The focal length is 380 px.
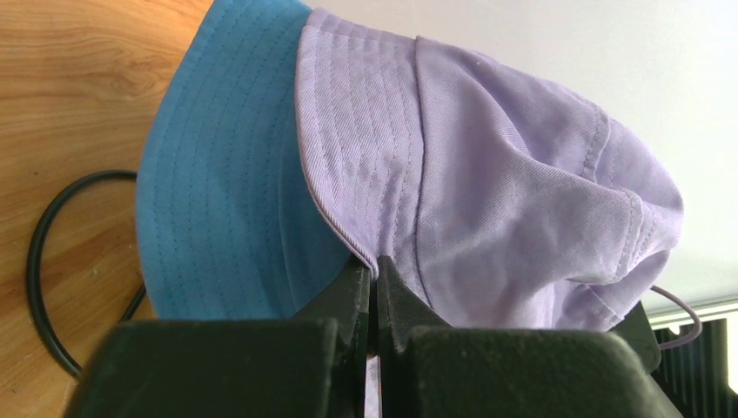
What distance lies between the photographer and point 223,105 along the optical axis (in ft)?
0.48

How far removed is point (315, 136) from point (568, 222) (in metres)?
0.12

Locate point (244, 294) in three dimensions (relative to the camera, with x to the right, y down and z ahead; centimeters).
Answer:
(-4.8, 3.0, 13.9)

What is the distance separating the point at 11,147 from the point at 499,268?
245 millimetres

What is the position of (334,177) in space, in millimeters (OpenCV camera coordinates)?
(-15, -13, 139)

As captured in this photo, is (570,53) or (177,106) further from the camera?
(570,53)

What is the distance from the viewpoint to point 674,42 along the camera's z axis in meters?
0.65

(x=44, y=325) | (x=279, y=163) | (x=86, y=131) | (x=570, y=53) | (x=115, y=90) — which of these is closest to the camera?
(x=279, y=163)

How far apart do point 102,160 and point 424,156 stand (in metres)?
0.21

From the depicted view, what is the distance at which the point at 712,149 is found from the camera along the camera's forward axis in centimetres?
70.1

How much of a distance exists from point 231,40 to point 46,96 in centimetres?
13.7

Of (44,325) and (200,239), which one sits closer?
(200,239)

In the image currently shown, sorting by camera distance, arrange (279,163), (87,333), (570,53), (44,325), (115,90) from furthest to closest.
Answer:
(570,53) → (115,90) → (87,333) → (44,325) → (279,163)

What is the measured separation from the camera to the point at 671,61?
658 millimetres

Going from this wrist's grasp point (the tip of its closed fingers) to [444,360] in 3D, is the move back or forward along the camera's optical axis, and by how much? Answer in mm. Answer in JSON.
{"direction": "back", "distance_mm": 117}

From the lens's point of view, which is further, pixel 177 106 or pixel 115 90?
pixel 115 90

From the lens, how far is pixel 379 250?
0.15 meters

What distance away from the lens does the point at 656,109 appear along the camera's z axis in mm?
687

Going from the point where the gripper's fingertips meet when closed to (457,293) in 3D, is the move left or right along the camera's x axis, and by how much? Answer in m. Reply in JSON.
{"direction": "right", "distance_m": 0.036}

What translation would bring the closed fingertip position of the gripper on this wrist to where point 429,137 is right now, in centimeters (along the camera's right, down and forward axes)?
(2.4, -5.1, 1.4)

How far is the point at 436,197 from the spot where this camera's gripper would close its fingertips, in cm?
3.9

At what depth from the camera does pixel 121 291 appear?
8.85 inches

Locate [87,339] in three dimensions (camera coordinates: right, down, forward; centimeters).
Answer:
(-15.4, 6.7, 19.8)

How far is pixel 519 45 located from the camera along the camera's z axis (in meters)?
0.68

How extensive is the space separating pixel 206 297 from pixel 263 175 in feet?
0.16

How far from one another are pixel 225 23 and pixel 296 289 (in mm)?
114

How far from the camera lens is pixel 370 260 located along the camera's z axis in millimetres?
125
